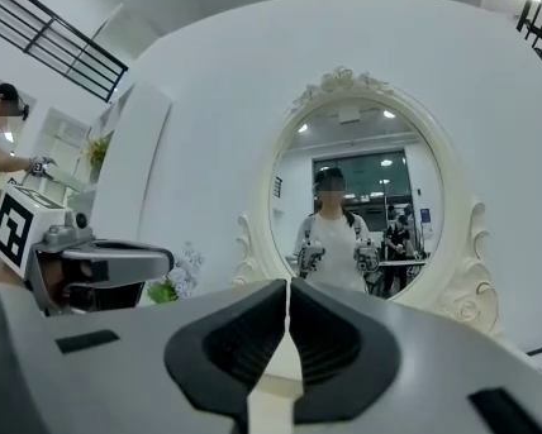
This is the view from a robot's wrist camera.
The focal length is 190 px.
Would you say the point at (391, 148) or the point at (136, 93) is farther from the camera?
the point at (136, 93)

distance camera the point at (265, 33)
0.736 m

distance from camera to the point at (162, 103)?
0.962 m

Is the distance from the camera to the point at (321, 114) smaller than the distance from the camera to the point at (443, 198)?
no

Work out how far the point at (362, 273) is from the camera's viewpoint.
0.428 m

